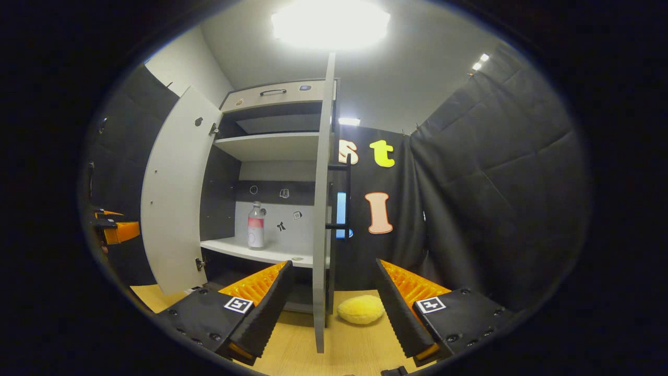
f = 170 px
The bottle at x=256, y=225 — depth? About 0.549 m.
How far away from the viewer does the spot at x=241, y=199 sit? About 0.760 m.
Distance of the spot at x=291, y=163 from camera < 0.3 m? Nope.
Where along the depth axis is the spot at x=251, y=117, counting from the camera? About 0.639 m.
